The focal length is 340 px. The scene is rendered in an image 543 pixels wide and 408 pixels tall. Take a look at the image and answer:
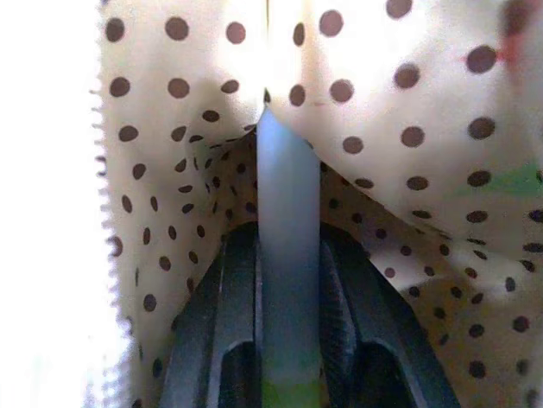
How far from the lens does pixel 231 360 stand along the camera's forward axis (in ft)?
0.188

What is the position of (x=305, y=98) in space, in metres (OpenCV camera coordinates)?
(0.007, -0.021, 0.067)

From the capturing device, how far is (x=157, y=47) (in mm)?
60

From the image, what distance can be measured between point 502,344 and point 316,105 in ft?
0.218

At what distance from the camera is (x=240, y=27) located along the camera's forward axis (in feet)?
0.209

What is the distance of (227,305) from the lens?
6.3 cm

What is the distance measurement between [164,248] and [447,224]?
6.3 cm

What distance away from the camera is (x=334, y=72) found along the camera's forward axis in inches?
2.42

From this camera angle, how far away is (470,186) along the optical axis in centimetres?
6.4

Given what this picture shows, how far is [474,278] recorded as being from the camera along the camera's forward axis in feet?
0.284

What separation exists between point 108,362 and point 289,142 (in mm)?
54

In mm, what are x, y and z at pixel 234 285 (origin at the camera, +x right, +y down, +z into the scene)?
(-7, 16, 67)

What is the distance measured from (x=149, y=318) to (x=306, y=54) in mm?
60

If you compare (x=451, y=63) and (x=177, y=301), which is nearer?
(x=451, y=63)

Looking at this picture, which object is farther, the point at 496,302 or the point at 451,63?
the point at 496,302

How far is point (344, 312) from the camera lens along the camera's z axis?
0.209ft

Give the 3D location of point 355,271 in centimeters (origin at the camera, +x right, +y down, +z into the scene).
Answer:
(1.7, 1.4, 7.1)

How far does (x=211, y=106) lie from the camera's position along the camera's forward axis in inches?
2.83

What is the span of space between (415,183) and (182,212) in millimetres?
54

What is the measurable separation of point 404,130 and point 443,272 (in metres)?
0.053
